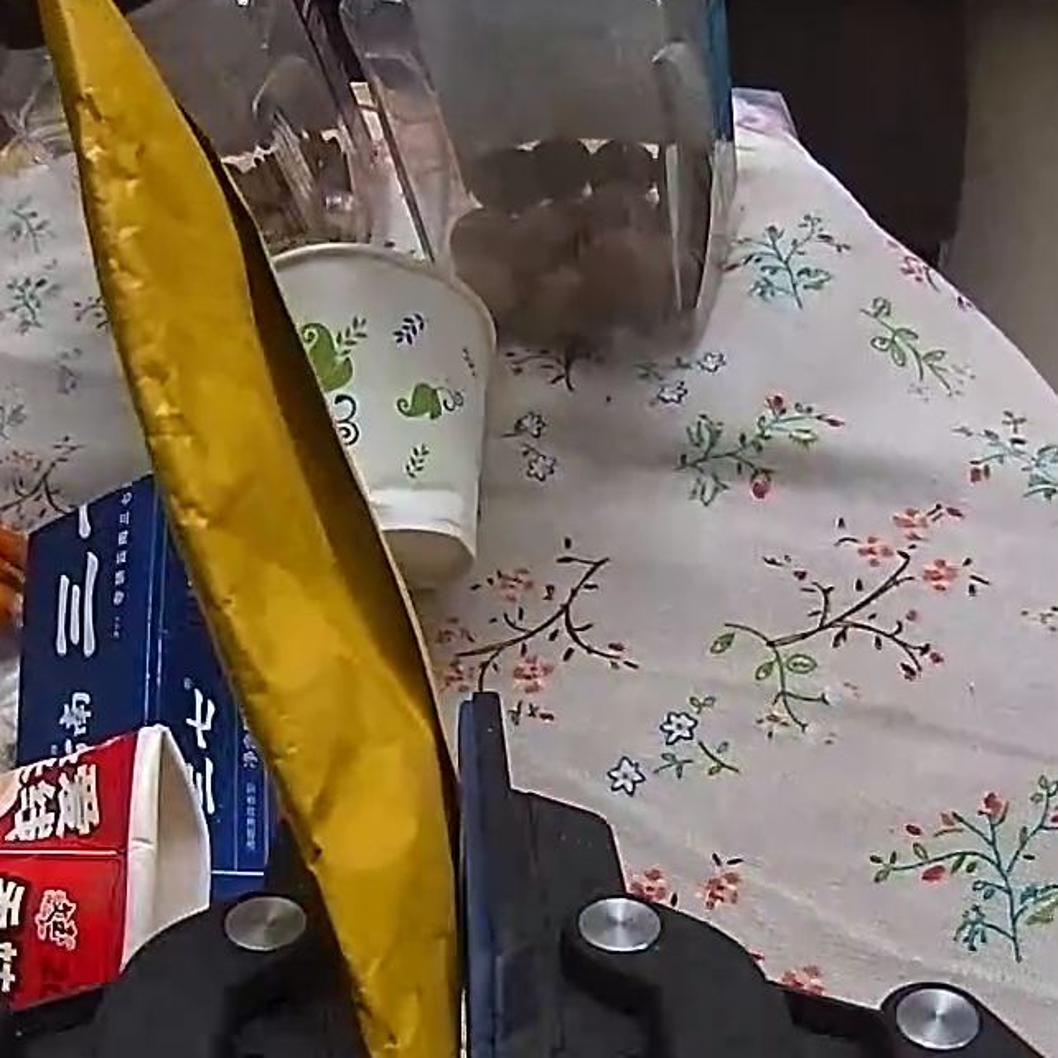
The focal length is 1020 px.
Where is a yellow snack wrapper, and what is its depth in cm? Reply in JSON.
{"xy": [305, 608], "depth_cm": 8.0}
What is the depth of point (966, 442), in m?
0.280
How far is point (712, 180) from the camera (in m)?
0.309
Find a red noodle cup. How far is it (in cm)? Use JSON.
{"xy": [22, 884], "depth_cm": 18.6}
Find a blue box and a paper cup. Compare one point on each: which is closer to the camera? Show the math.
Blue box: at (114, 638), depth ≈ 24.0 cm
Paper cup: at (397, 341), depth ≈ 27.0 cm
Comparison: 24.0 < 27.0
Answer: blue box
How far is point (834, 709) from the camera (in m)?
0.242
